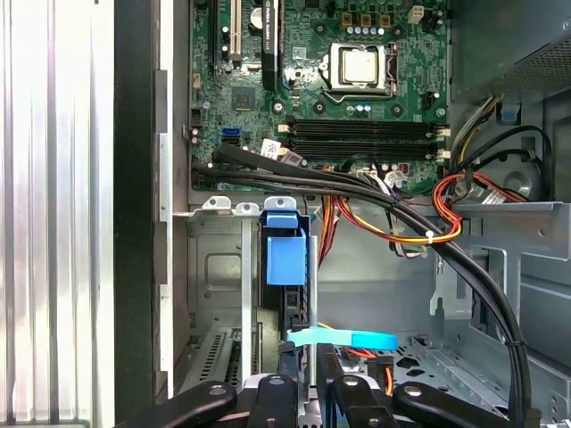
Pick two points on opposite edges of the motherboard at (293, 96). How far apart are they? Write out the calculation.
Actual span: about 24.6 cm
Edges: (191, 96), (446, 96)
Apparent span = 446 - 191 = 255 px
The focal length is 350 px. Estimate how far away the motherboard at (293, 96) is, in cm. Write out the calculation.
Distance = focal length * actual span / apparent span = 350 * 24.6 / 255 = 33.8 cm
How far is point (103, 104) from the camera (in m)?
0.339
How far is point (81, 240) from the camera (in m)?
0.340
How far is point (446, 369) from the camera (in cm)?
28.2
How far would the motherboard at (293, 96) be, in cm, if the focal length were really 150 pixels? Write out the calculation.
Distance = focal length * actual span / apparent span = 150 * 24.6 / 255 = 14.5 cm
